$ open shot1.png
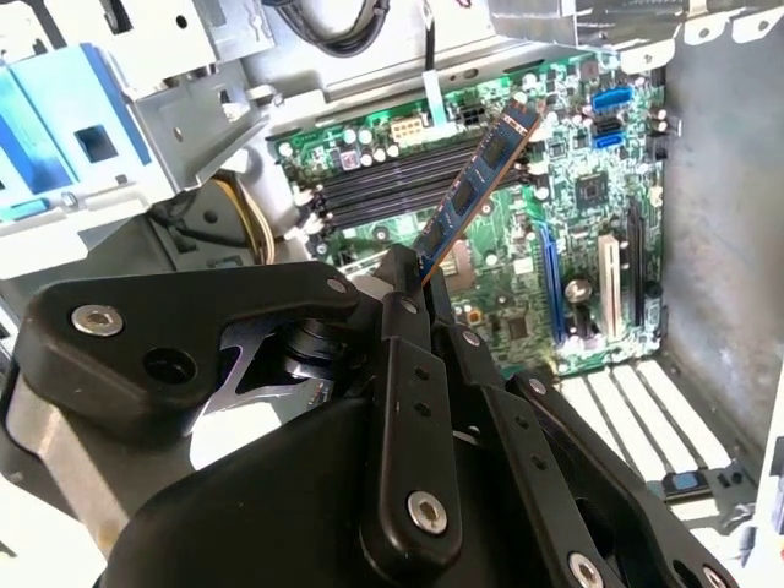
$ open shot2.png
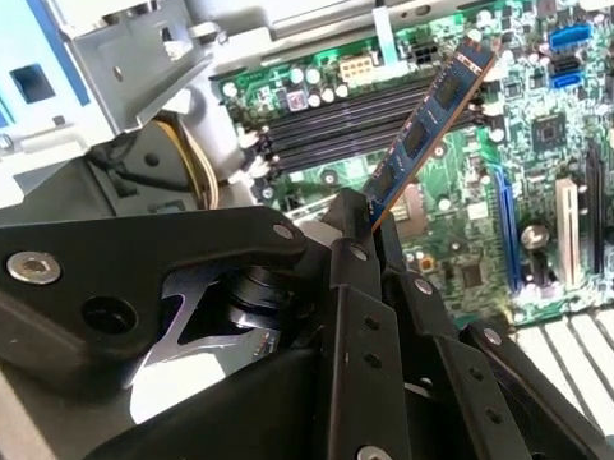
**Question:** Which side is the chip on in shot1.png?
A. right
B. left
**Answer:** A

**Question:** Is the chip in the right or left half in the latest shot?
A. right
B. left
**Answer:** A

